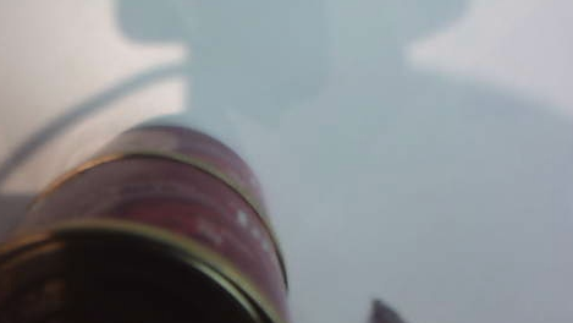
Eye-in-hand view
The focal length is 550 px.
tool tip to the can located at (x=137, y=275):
2.8 centimeters
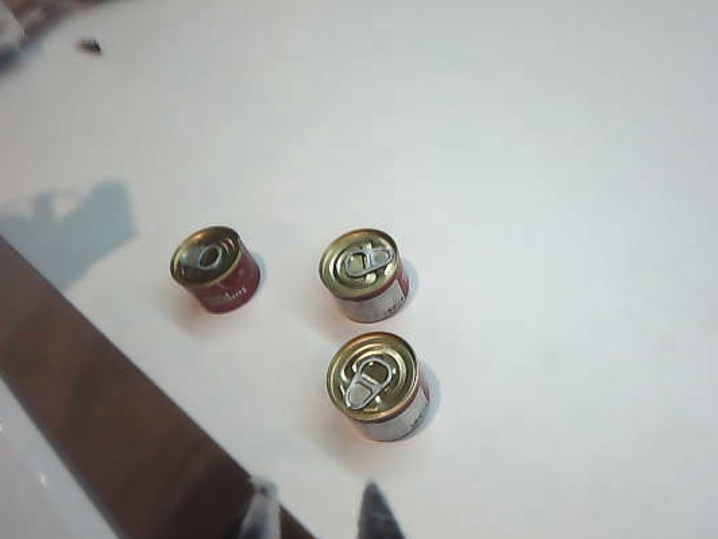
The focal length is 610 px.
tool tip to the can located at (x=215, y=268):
35.3 centimeters
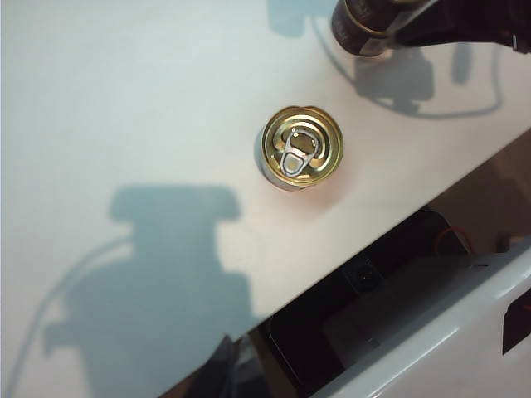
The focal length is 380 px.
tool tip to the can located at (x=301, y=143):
17.3 centimeters
